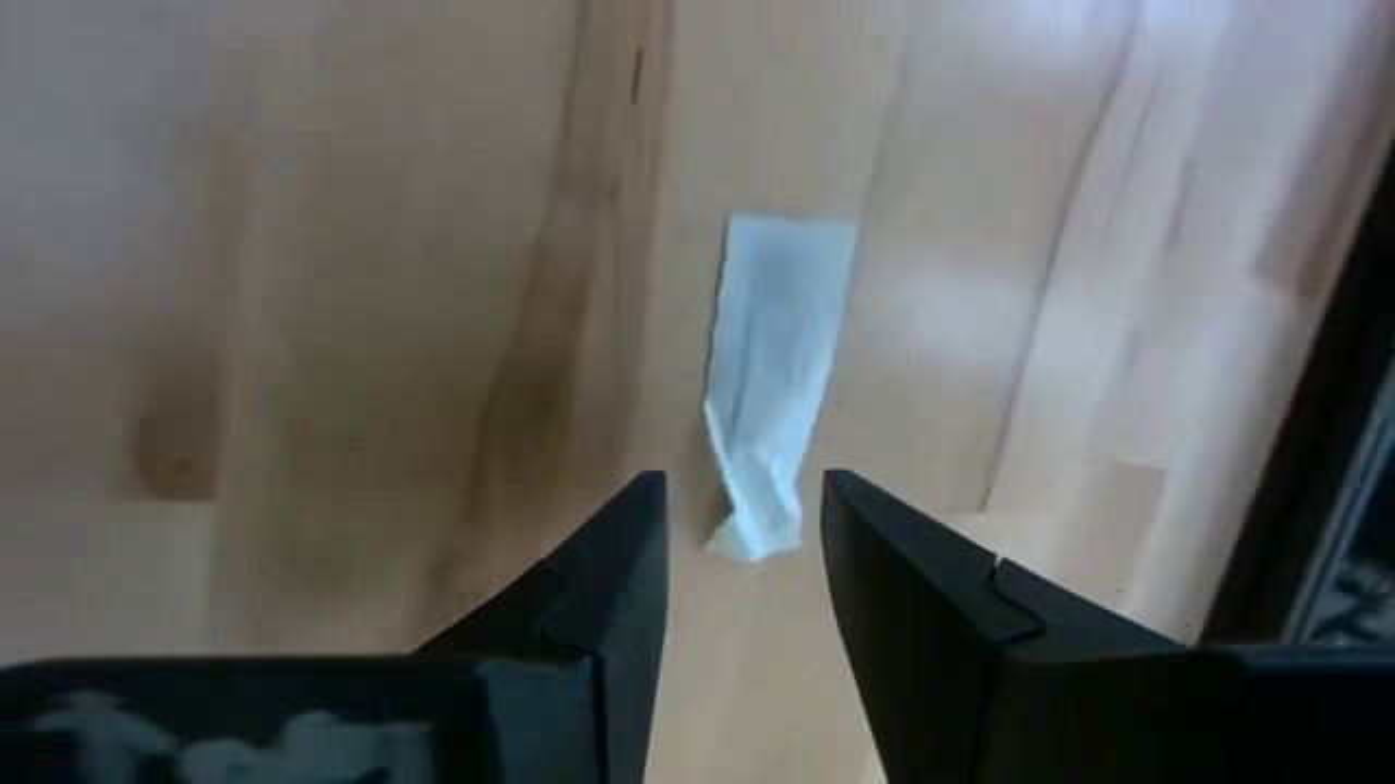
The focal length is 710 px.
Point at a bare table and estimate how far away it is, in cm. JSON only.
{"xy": [328, 260], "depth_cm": 8.6}
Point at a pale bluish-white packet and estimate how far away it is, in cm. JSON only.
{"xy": [772, 373], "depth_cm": 12.2}
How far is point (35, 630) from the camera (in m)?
0.082
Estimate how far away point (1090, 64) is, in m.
0.139
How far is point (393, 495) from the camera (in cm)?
9.7
